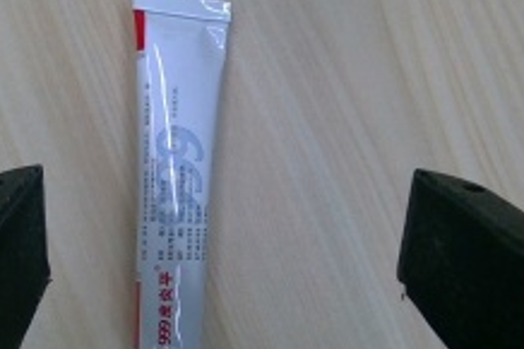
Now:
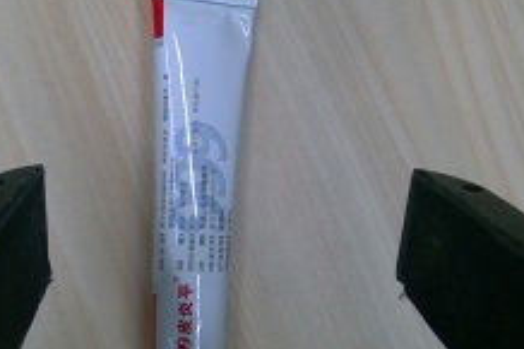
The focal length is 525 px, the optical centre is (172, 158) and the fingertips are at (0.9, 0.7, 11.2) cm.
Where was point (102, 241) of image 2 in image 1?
[90, 235]
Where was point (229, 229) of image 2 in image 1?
[206, 223]
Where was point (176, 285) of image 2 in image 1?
[157, 273]
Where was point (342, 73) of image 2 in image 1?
[309, 81]
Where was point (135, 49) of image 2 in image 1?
[120, 60]
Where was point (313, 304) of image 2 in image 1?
[285, 291]
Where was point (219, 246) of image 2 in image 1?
[197, 238]
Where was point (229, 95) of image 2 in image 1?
[205, 101]
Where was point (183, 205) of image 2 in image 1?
[164, 201]
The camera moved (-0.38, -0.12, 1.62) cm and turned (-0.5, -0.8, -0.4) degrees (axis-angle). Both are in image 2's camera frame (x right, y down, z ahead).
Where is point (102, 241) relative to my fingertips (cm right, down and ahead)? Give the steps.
Match in image 1: (90, 235)
Lens distortion: small, but the point shifts too little to triangulate reliably
Depth by eye ~ 16.2 cm
Right of the camera = (x - centre x) * depth / focal length = (102 - 172) * 16.2 / 525 = -2.2 cm
Down from the camera = (y - centre y) * depth / focal length = (241 - 158) * 16.2 / 525 = 2.6 cm
From the fingertips = (right, down, depth) - fingertips = (-2.2, 2.6, 16.2) - (0.9, 0.7, 11.2) = (-3.1, 1.9, 5.0) cm
If I closed now, would that point be between the fingertips? no
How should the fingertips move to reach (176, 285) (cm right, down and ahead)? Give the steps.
Match in image 1: (157, 273)
Lens distortion: small
Corrected for the turn = (157, 273) rotated by (0.5, 0.8, 0.4) degrees = (164, 268)
Disparity in y = 268 - 285 = -17 px
Pixels from centre = 268 - 158 = 110 px
Depth = (focal length * move down - pixels from centre * move ahead) / disparity = (525 * (-0.12) - 110 * 1.62) / (-17) = (-63 - 178.2) / (-17) = -241.2 / (-17) = 14.2 cm
Right of the camera = (x - centre x) * depth / focal length = (176 - 172) * 14.2 / 525 = 0.1 cm
Down from the camera = (y - centre y) * depth / focal length = (285 - 158) * 14.2 / 525 = 3.4 cm
From the fingertips = (right, down, depth) - fingertips = (0.1, 3.4, 14.2) - (0.9, 0.7, 11.2) = (-0.8, 2.7, 3.0) cm
If I closed now, would that point be between the fingertips? no
